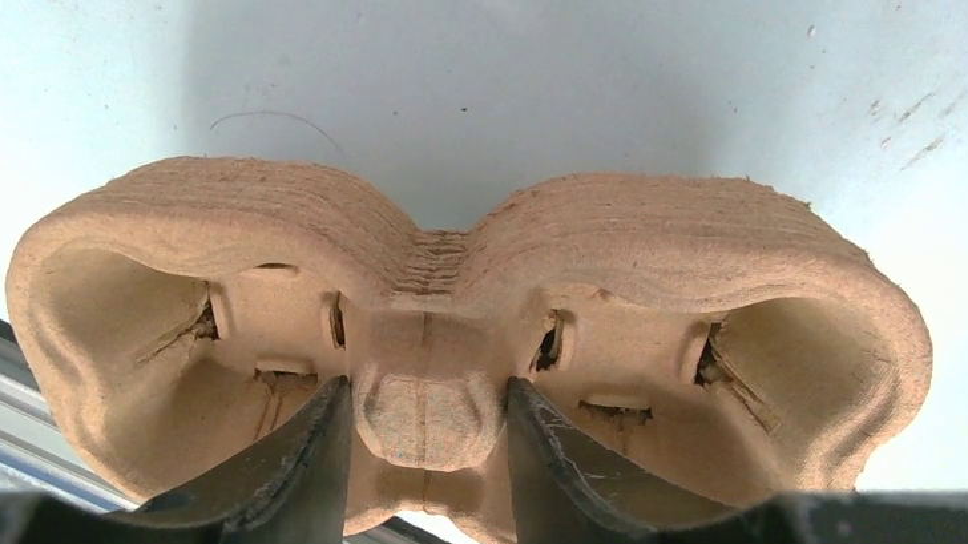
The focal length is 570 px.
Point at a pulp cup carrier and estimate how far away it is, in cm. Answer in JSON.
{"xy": [428, 240], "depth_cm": 14.5}
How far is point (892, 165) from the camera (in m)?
0.17
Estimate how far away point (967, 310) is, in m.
0.19
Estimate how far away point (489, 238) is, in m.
0.13
